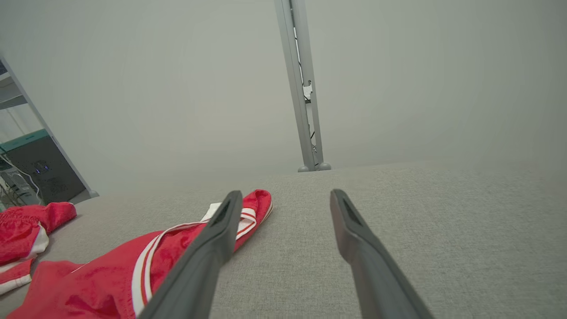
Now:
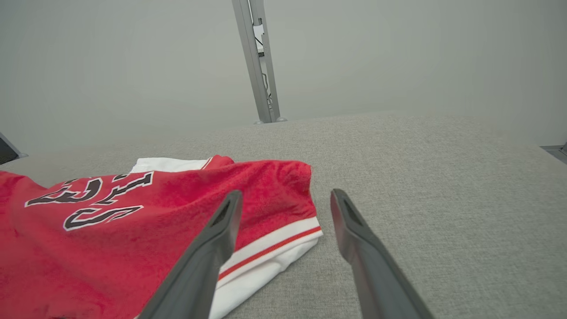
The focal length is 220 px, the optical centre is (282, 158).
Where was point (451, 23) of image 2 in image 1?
[491, 74]
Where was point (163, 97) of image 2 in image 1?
[218, 145]
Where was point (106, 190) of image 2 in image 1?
hidden
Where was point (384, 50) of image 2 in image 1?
[425, 101]
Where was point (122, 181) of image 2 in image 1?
hidden
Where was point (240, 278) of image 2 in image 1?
out of view
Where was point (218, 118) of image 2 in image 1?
[265, 164]
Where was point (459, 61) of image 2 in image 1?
[503, 107]
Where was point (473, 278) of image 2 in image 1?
out of view
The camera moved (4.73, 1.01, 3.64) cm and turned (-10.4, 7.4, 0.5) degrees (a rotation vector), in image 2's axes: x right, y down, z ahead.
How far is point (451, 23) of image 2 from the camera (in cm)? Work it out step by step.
In image 1: (491, 74)
Lens distortion: too large to triangulate
Estimated depth ~ 50.2 cm
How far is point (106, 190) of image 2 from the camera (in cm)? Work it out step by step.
In image 1: hidden, so can't triangulate
Estimated depth ~ 20.3 cm
